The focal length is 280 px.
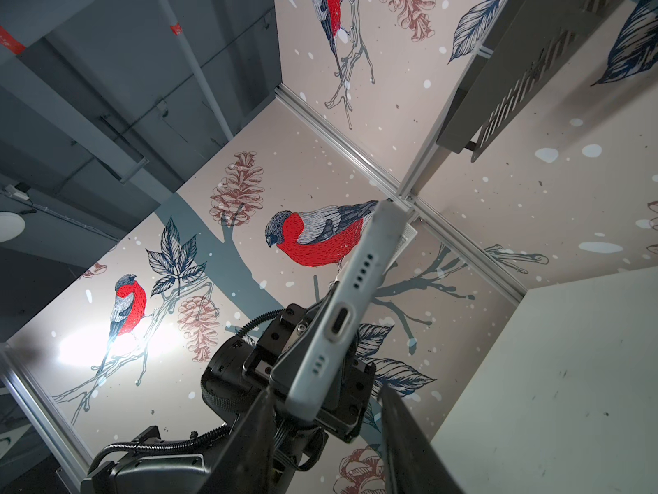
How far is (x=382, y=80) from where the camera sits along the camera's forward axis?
0.624m

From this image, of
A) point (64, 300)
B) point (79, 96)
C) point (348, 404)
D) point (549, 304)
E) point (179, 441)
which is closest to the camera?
point (348, 404)

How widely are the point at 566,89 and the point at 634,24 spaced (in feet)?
0.295

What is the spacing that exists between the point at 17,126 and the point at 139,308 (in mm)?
2351

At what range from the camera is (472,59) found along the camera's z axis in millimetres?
402

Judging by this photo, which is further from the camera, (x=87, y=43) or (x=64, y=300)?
(x=87, y=43)

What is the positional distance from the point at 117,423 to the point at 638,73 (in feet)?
3.759

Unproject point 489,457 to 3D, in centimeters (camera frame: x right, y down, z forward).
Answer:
(27.0, 33.0, 47.5)

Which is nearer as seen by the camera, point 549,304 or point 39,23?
point 549,304

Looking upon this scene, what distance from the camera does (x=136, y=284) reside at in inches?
30.67

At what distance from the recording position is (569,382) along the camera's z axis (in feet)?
1.456

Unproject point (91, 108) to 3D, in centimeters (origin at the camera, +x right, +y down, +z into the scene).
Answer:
(-197.8, -107.8, 227.6)

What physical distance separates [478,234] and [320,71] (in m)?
0.589

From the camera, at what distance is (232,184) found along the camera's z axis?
86.0 centimetres

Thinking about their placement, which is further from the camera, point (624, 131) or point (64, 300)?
point (64, 300)

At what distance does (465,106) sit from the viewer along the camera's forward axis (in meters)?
0.330

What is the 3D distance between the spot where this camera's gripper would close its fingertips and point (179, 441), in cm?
34.2

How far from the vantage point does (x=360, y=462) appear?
27.16 inches

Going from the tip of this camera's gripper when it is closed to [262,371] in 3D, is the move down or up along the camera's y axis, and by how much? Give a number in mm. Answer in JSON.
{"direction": "down", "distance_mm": 45}

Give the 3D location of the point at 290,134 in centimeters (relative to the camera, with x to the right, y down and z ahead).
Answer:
(-12.7, -34.3, 90.0)

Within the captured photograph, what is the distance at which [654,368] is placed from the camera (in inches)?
13.98

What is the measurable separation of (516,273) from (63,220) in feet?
9.726

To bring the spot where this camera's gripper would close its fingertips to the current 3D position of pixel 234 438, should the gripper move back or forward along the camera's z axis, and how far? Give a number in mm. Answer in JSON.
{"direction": "back", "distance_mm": 24}

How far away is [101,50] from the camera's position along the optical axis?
2101 mm

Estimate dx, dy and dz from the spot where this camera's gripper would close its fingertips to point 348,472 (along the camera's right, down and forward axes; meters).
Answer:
(0.049, 0.463, 0.589)

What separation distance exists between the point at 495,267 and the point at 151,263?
97.8cm

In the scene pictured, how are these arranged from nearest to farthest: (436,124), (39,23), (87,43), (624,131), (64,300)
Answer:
(624,131) → (436,124) → (64,300) → (39,23) → (87,43)
